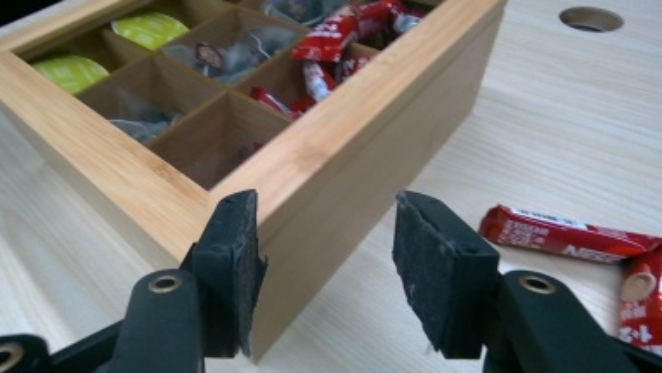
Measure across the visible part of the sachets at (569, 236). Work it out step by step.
True size ≈ 1.7 cm
Edges: (566, 255), (573, 221)
Size in pixels = sqrt((573 - 566)^2 + (255 - 221)^2) = 35 px
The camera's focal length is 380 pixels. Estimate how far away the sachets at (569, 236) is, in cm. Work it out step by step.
Depth = focal length * true size / size in pixels = 380 * 1.7 / 35 = 18.5 cm
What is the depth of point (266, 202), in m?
0.126
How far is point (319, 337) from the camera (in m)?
0.182
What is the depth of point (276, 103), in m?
0.196
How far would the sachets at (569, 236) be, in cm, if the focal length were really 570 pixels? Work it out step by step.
Depth = focal length * true size / size in pixels = 570 * 1.7 / 35 = 27.7 cm
